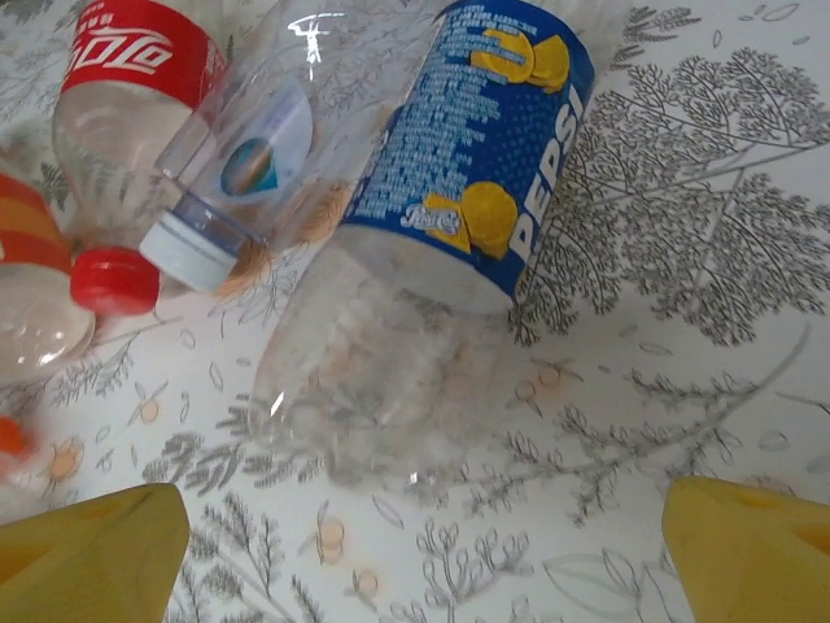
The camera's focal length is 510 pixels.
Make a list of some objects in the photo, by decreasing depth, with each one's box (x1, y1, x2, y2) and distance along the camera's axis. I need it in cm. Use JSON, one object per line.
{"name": "clear plastic bottle", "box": [0, 153, 95, 387], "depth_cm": 20.9}
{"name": "clear plastic bottle", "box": [53, 0, 224, 313], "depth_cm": 19.8}
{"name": "clear plastic bottle", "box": [140, 0, 441, 292], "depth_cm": 19.5}
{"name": "clear plastic bottle", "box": [249, 0, 630, 491], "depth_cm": 12.3}

